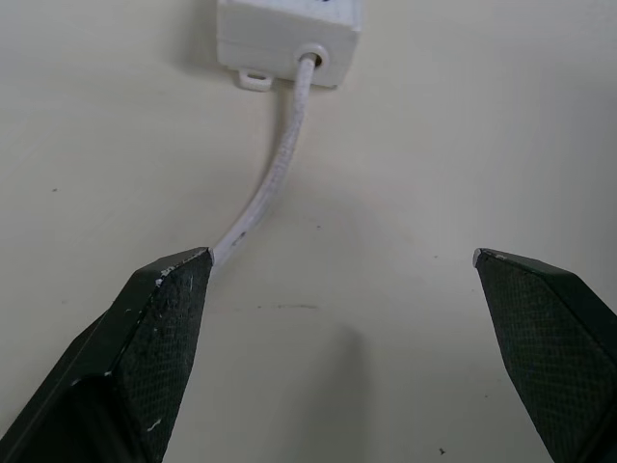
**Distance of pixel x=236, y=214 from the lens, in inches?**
4.9 inches.

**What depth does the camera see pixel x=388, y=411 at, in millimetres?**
108 millimetres.

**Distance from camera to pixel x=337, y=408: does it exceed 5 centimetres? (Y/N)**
Y.

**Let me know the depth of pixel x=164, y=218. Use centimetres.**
12.0 centimetres.

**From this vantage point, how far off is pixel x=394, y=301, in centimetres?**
12.1 centimetres.

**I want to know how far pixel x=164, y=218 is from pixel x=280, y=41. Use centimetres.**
7.4 centimetres.

